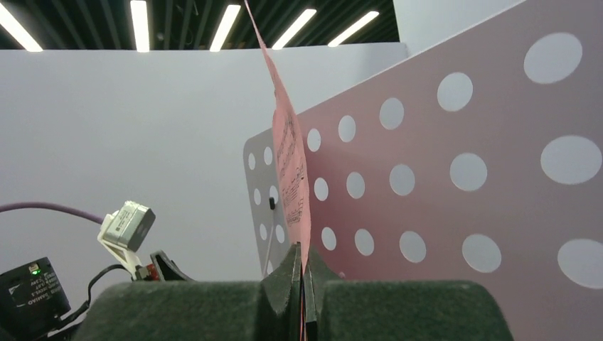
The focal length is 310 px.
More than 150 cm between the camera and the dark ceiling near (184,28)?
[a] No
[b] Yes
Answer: [b] Yes
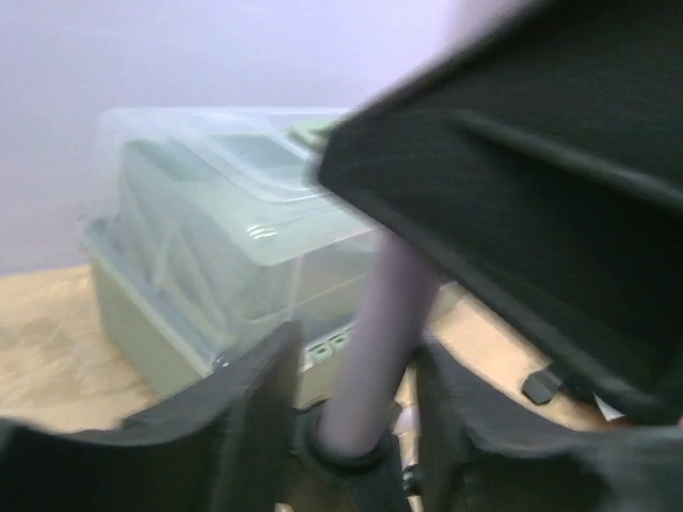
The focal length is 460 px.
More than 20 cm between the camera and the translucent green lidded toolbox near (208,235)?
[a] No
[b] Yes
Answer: [b] Yes
